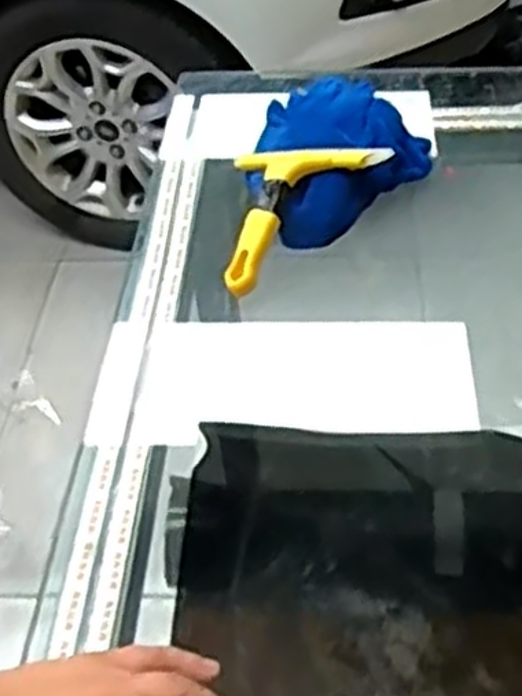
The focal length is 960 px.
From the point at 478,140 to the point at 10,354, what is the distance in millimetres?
1388

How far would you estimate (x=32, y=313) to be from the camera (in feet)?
6.65

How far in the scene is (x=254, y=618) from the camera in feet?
3.08

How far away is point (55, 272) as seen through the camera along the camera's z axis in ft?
6.70

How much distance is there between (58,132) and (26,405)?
0.54 meters

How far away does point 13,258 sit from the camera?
209.5 centimetres

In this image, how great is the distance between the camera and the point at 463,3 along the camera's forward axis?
1829mm

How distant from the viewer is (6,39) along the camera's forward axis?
1.78 metres

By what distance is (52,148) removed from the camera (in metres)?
1.97

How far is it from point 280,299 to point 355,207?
172.3 cm

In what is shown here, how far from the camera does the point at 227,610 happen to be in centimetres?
94.0

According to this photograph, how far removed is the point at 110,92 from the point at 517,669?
1.30 m

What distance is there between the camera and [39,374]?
1848mm

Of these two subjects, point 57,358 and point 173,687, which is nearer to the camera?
point 173,687

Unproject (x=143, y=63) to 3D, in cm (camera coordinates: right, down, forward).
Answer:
(-22.4, -54.0, 178.2)

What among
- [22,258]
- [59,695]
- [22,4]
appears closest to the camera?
[59,695]

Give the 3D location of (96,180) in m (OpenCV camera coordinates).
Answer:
(-0.349, -0.357, 2.028)

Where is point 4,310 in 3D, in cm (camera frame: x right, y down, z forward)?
(-53.6, -8.2, 204.7)

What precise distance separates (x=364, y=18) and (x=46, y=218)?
0.86 metres

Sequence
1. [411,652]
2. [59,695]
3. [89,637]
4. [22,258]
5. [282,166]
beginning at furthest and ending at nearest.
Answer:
[22,258] → [411,652] → [282,166] → [89,637] → [59,695]

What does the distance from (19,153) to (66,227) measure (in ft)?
0.76

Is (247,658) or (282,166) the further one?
(247,658)

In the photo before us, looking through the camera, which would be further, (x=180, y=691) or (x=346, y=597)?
(x=346, y=597)
